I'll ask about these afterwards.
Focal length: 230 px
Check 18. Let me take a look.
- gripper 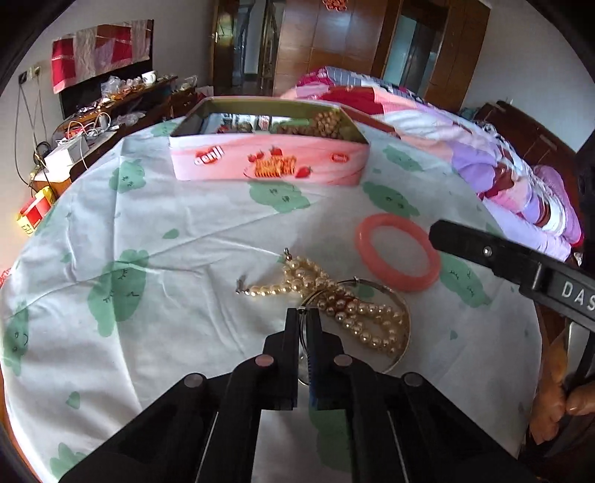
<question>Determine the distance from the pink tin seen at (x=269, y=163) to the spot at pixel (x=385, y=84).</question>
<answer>1.765 meters</answer>
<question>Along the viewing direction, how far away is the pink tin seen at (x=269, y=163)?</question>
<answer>0.199 meters</answer>
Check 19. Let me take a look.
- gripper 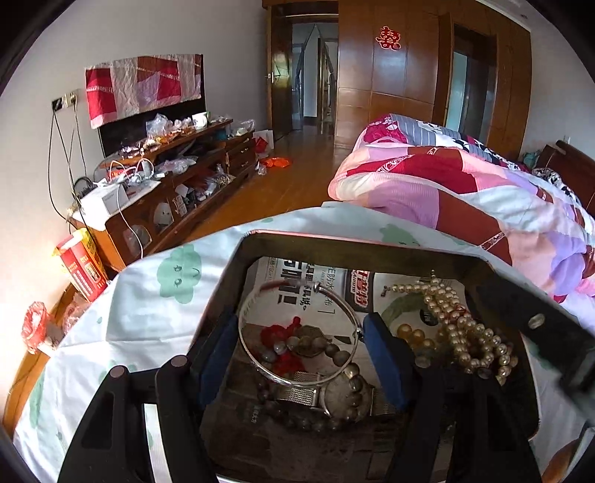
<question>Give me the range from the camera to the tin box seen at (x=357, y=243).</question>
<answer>0.157 meters</answer>
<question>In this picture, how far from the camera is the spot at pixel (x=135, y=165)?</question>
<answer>0.829 meters</answer>
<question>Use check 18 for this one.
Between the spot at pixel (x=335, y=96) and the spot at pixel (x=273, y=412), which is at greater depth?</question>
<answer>the spot at pixel (x=335, y=96)</answer>
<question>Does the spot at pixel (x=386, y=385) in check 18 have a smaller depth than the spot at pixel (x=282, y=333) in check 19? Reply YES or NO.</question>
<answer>YES</answer>
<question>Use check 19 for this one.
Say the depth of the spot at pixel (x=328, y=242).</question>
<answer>0.160 meters</answer>
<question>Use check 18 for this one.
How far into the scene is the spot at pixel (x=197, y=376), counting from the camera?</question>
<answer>0.067 meters</answer>
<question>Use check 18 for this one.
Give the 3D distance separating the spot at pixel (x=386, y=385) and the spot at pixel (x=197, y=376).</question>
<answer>0.068 meters</answer>
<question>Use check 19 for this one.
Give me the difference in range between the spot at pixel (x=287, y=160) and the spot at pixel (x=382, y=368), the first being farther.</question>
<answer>2.140 meters</answer>
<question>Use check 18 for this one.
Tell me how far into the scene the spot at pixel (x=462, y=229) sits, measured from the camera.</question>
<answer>0.101 meters</answer>
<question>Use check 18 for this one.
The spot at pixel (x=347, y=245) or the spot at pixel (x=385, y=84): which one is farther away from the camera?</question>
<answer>the spot at pixel (x=385, y=84)</answer>
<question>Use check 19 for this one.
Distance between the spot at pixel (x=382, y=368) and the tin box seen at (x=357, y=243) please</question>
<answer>0.094 meters</answer>
